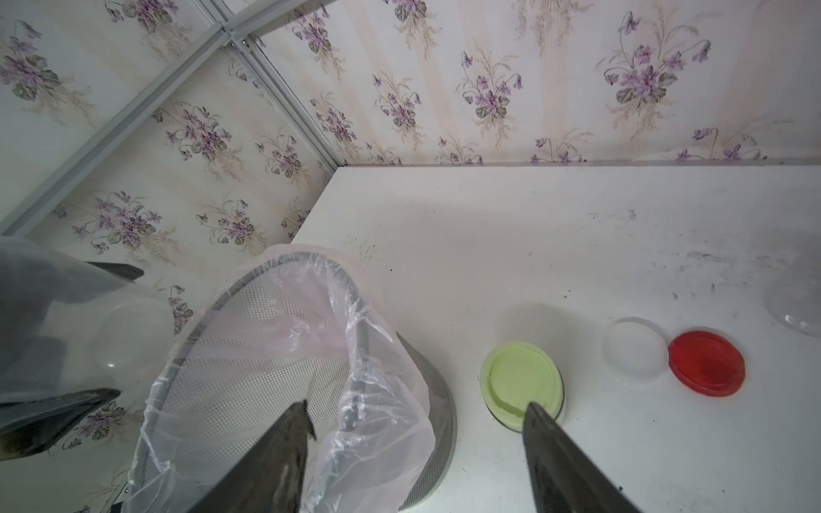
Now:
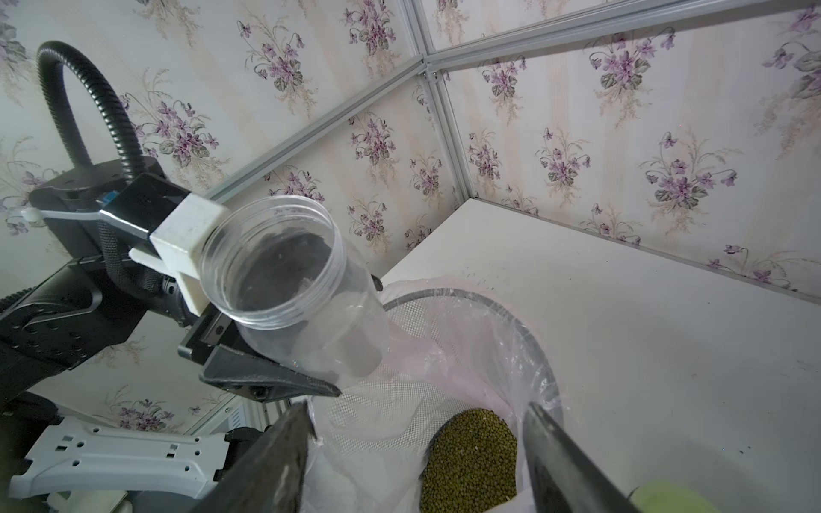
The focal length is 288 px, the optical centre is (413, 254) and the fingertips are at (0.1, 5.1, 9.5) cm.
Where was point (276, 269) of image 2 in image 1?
out of view
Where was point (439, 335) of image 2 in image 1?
[295, 307]
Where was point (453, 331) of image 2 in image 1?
[302, 297]
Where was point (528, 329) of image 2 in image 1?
[340, 264]
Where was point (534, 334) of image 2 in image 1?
[345, 268]
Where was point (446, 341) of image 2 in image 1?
[305, 310]
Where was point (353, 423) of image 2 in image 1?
[225, 431]
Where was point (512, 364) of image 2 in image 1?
[332, 303]
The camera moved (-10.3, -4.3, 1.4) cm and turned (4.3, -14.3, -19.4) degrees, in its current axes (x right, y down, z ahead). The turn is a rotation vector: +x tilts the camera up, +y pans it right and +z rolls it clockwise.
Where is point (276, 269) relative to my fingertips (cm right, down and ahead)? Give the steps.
Same point in image 1: out of view, so can't triangulate
Estimated depth ≈ 15.8 cm
Right of the camera = (x - centre x) × depth / focal length = (276 - 413) × 15.8 / 288 = -7.5 cm
Down from the camera = (y - centre y) × depth / focal length = (269 - 254) × 15.8 / 288 = 0.8 cm
From the fingertips = (right, down, depth) - fingertips = (-7.5, 0.8, 15.8) - (0.1, 5.1, 9.5) = (-7.6, -4.3, 6.3) cm
Between the fingers? no
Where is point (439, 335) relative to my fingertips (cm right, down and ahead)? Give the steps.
Same point in image 1: (295, 307)
Lens distortion: small
Corrected for the turn = (295, 307) rotated by (-4.3, 14.3, 19.4) degrees = (357, 296)
Parallax in x = 357 - 439 = -82 px
Pixels from centre = 357 - 413 = -56 px
Depth = (focal length × move right - pixels from centre × move ahead) / parallax = (288 × (-10.3) - (-56) × 1.4) / (-82) = (-2966.4 - (-78.4)) / (-82) = -2888 / (-82) = 35.2 cm
Right of the camera ≈ 3.3 cm
Down from the camera ≈ 9.2 cm
From the fingertips = (right, down, depth) - fingertips = (3.3, 9.2, 35.2) - (0.1, 5.1, 9.5) = (3.2, 4.1, 25.7) cm
Between the fingers? no
